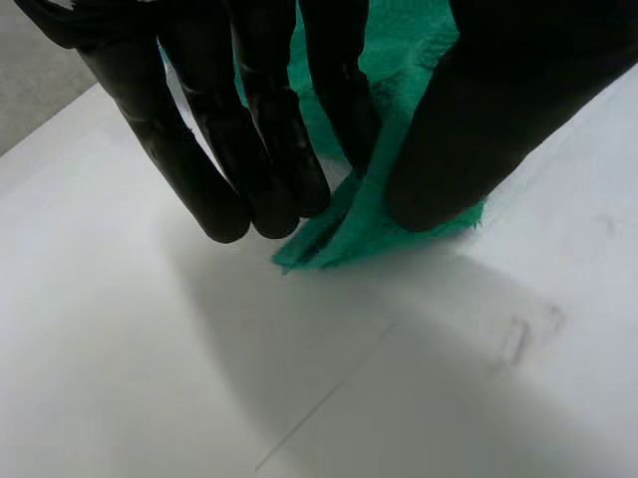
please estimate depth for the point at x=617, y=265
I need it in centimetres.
Roughly 10.8 cm.

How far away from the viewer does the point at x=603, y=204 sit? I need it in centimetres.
The point at x=603, y=204 sits about 12.0 cm away.

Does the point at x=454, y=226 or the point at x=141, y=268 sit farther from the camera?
The point at x=141, y=268 is further.

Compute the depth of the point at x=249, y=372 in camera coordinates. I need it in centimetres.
Roughly 13.3 cm.

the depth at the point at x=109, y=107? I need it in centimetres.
It's about 40.2 cm away.

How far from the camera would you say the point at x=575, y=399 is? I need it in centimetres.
Around 9.4 cm.

